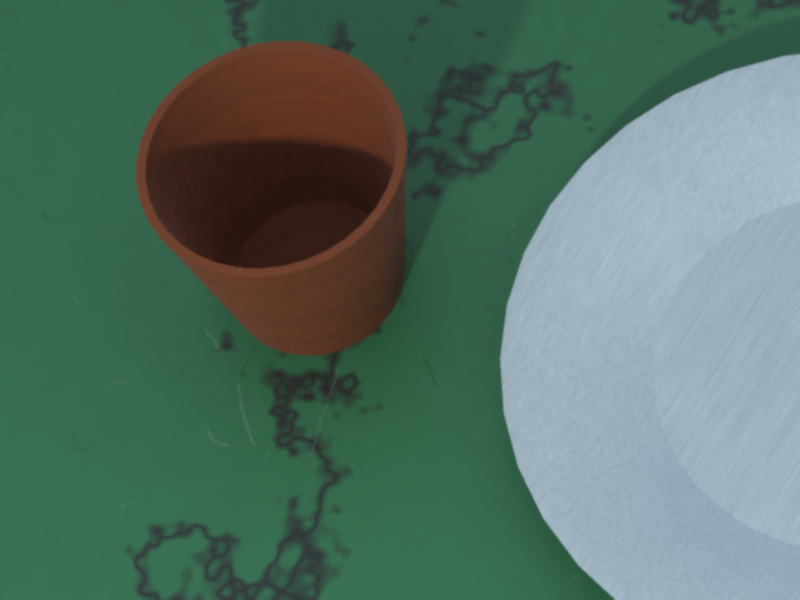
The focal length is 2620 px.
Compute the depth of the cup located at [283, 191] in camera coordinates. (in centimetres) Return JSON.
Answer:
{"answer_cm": 87.2}
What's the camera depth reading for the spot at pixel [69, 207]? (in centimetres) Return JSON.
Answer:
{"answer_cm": 89.7}
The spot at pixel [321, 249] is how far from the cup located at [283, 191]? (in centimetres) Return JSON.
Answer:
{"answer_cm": 2.3}
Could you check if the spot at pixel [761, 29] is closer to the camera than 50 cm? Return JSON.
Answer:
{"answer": false}
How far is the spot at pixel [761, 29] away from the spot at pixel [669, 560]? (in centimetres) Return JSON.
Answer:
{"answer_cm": 20.1}
